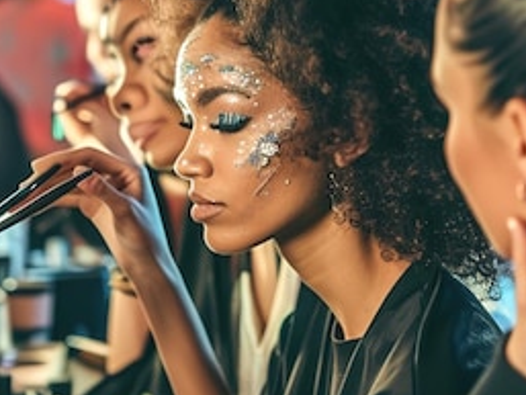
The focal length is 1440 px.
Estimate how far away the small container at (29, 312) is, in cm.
274.2
